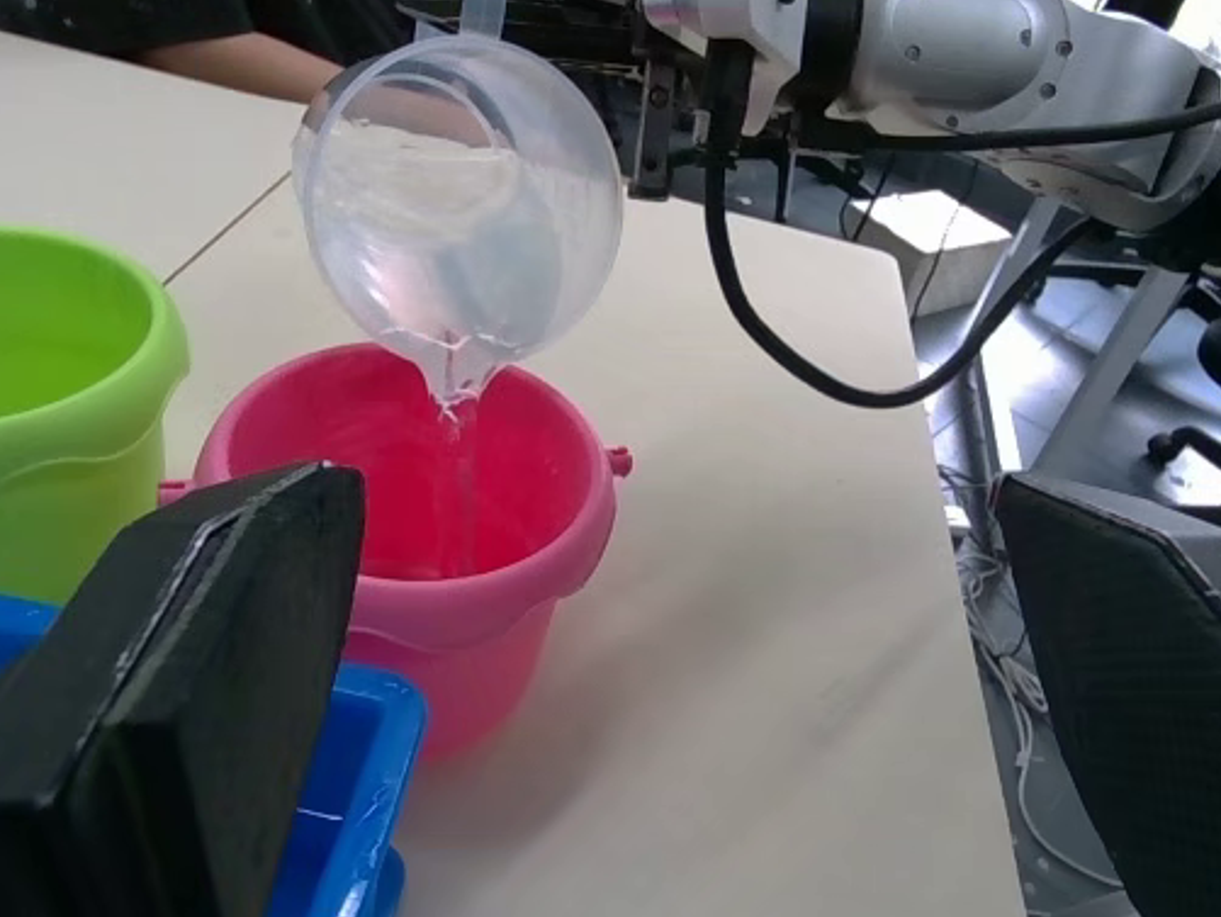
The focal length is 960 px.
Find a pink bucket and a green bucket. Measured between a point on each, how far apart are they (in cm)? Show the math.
Pink bucket: at (463, 636), depth ≈ 25.8 cm
Green bucket: at (25, 465), depth ≈ 25.8 cm
Difference across the image ≈ 12.7 cm
Depth difference = 25.8 − 25.8 = 0.0 cm
Total distance = √(difference across the image² + depth difference²) = √(12.7² + 0.0²) = 12.7 cm
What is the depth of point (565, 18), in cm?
29.6
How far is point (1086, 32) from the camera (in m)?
0.305
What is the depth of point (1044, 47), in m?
0.303
